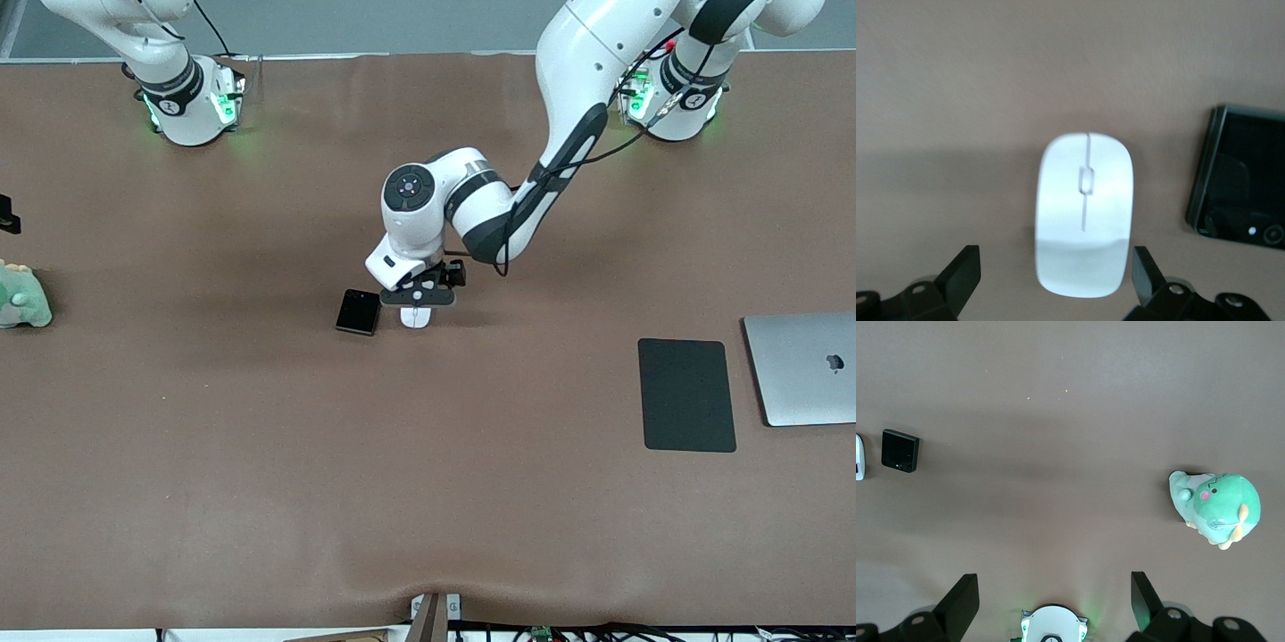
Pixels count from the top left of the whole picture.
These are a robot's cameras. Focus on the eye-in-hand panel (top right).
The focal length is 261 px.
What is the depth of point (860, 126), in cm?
17.3
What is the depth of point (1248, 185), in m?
0.159
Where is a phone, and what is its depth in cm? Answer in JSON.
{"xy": [1245, 177], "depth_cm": 15.8}
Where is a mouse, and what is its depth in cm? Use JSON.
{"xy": [1084, 213], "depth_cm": 15.4}
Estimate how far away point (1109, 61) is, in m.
0.160
